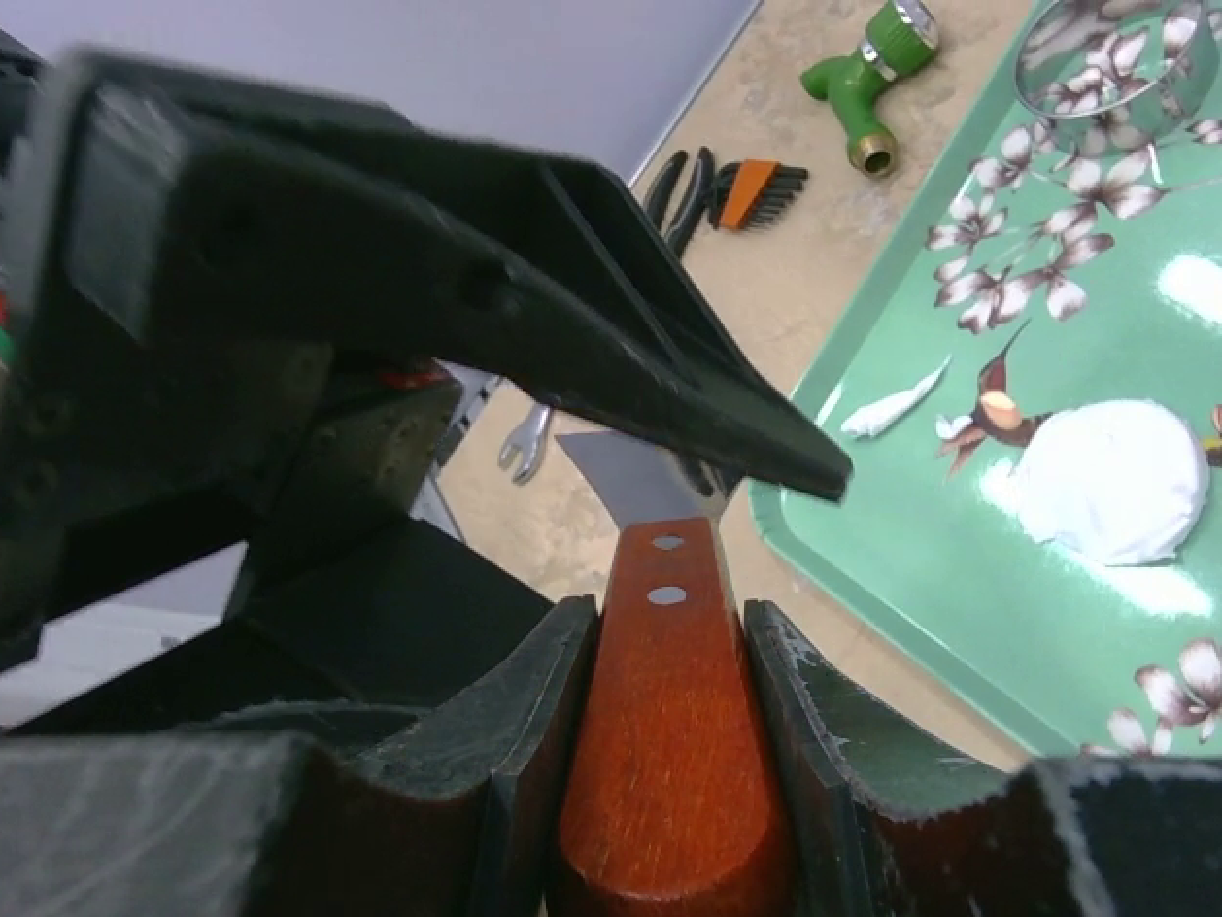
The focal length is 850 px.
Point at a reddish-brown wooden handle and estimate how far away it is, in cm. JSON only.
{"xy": [673, 836], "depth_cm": 8.2}
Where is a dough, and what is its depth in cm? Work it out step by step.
Pixel: (1114, 465)
Edge pixels: (1015, 482), (1207, 482)
Size in pixels = 1207 - 1015 = 192 px
True size ≈ 7.5 cm
Distance from the camera = focal length * true size / size in pixels = 850 * 7.5 / 192 = 33.2 cm
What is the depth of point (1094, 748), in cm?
32.5
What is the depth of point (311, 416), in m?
0.15
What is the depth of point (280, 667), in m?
0.15
